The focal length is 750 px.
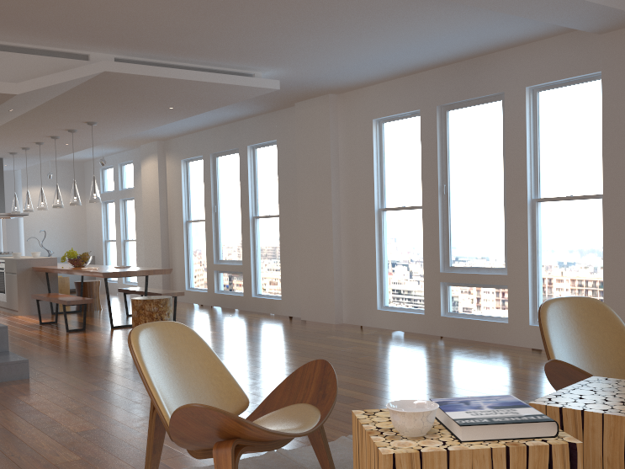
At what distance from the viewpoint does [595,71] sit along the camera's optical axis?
243 inches

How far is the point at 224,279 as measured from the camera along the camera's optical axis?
11314 millimetres

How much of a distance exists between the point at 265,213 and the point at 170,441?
6.60 meters

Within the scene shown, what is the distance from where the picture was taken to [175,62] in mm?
6944

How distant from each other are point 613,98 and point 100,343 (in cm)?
538

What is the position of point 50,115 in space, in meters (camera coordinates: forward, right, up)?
(8.61, -3.03, 1.37)

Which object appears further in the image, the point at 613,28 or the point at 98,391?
the point at 613,28

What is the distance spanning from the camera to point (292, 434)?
2691 mm

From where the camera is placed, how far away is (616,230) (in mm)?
6042

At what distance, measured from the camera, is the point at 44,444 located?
3.97 m

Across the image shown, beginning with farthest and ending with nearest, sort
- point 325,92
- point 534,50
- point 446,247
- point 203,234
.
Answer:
point 203,234
point 325,92
point 446,247
point 534,50

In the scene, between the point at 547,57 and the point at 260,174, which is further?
the point at 260,174

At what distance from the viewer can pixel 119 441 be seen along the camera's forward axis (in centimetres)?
399

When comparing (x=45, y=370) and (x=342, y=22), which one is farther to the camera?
(x=45, y=370)

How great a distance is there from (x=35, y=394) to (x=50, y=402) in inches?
13.8

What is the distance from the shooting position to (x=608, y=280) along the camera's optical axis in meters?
6.10

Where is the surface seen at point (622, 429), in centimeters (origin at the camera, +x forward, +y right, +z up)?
(227, 95, -59)

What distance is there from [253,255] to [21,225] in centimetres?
689

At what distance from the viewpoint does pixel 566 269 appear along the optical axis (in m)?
6.51

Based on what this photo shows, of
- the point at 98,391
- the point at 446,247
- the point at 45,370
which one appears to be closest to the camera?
the point at 98,391

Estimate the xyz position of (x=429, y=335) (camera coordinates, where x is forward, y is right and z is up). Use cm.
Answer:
(768, 121, -104)

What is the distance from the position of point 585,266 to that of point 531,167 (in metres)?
1.02

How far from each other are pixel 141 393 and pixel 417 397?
192 cm
